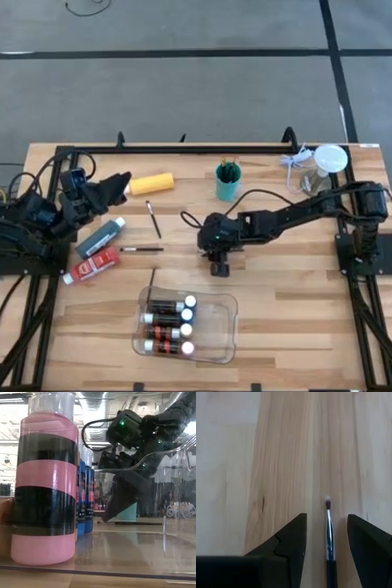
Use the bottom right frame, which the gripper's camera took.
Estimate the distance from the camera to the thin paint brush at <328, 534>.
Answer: 4.5 inches
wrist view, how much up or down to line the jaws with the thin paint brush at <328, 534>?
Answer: 0.5 inches down
